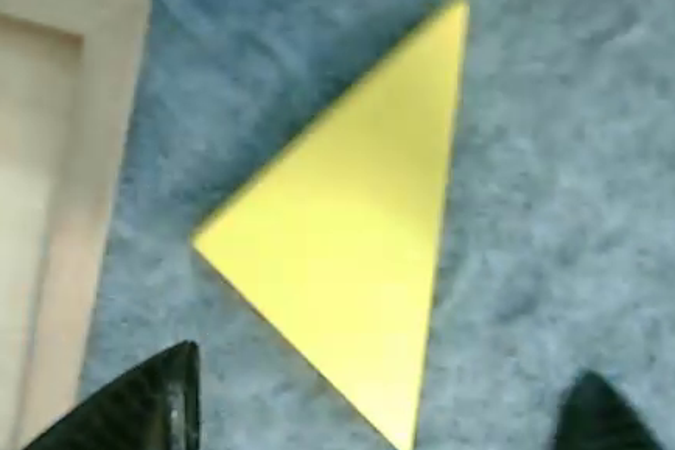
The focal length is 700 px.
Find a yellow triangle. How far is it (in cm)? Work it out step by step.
Position in the image: (328, 242)
Endpoints: (229, 200), (439, 227)
Span in pixels = √((439 - 229)² + (227 - 200)²) = 212 px
Actual span ≈ 4.2 cm
Depth = focal length × actual span / span in pixels = 700 × 4.2 / 212 = 13.9 cm
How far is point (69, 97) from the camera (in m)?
0.138
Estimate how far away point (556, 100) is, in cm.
14.0
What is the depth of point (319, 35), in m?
0.136
